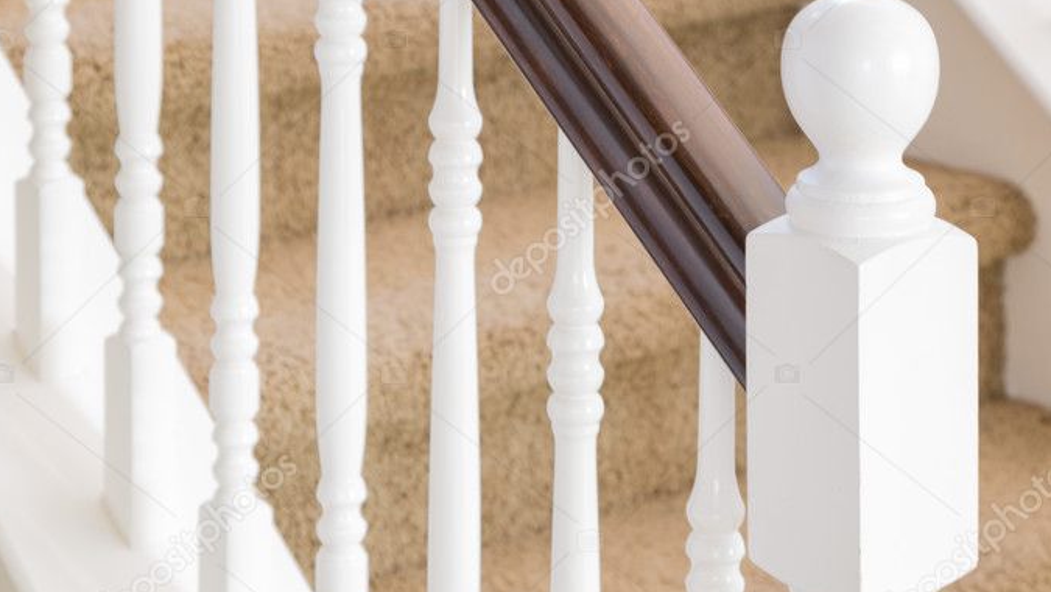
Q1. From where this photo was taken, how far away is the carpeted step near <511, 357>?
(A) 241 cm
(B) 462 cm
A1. A

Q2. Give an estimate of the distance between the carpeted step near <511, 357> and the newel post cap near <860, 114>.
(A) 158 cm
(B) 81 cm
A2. B

